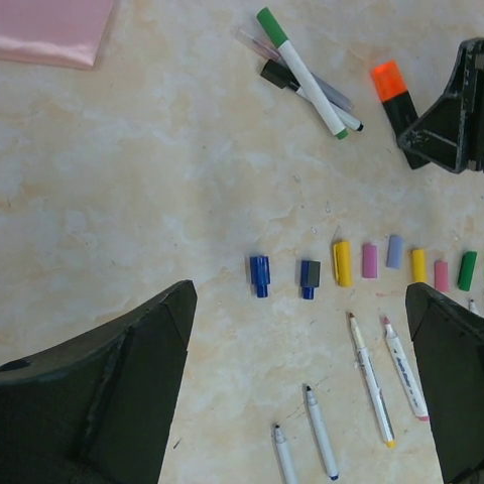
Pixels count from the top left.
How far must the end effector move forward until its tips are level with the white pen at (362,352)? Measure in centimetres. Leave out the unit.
7
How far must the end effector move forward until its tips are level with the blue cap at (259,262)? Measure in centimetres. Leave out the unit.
11
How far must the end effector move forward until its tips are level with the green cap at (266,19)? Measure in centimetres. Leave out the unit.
26
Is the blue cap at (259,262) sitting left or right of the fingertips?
left
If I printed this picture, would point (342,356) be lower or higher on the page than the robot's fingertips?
lower
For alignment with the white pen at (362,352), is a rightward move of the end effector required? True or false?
true
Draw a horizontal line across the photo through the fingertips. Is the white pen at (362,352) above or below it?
below
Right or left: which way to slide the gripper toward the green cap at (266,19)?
left
